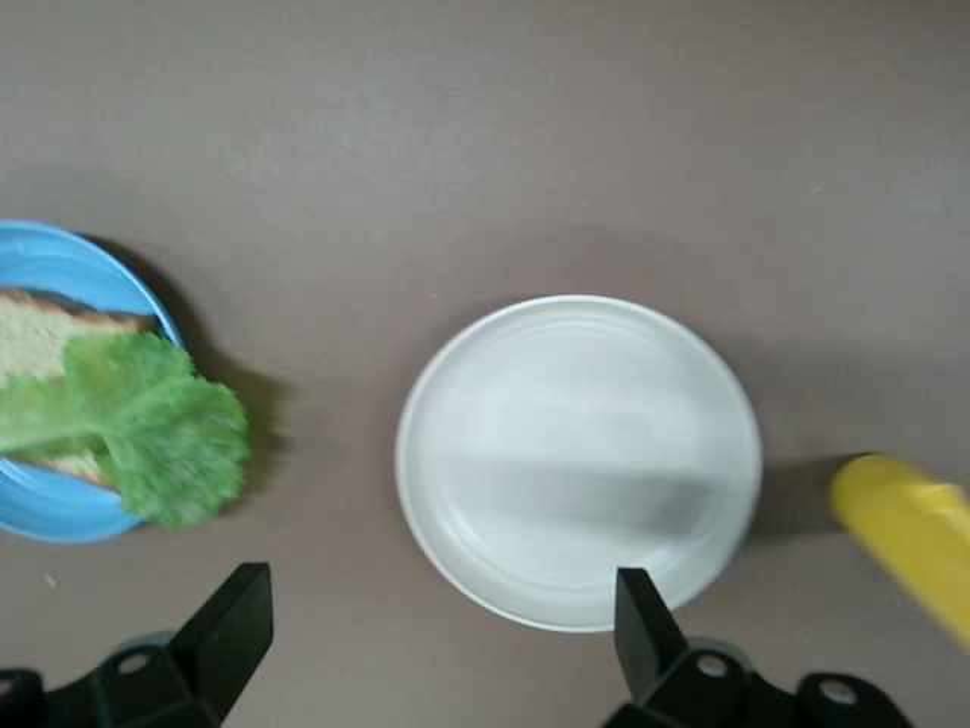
<question>If this photo were printed on thin paper, held up to a light and viewed from the back, on which side would the lettuce at (162, 431) be: right or left? Return JSON.</question>
<answer>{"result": "right"}</answer>
<question>If the robot's leftward approach in the camera view was meant to end in line with the lettuce at (162, 431), which error did it make, stopped short or overshot? Return JSON.</question>
<answer>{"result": "stopped short"}</answer>
